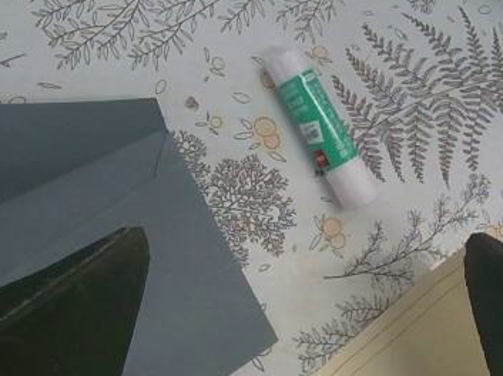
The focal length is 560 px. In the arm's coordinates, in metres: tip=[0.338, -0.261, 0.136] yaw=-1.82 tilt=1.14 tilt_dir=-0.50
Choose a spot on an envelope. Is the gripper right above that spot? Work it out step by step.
Envelope: pixel (22, 200)
Going straight down, the gripper lands at: (188, 262)
Gap right in the picture ≈ -0.069 m
Gap up in the picture ≈ 0.023 m
Picture right, in the arm's axes = (cos(yaw), sin(yaw)) = (cos(-1.82), sin(-1.82)) = (-0.247, -0.969)
Picture up, in the arm's axes = (-sin(yaw), cos(yaw)) = (0.969, -0.247)
Move = gap right * picture right + gap up * picture up = -0.069 * (-0.247, -0.969) + 0.023 * (0.969, -0.247) = (0.039, 0.061) m
New position = tip + move = (0.338, -0.261) + (0.039, 0.061) = (0.377, -0.200) m
Distance to move = sqrt(0.039^2 + 0.061^2) = 0.072 m
Lined up (within 0.02 m)? 0.072 >= 0.02, so no
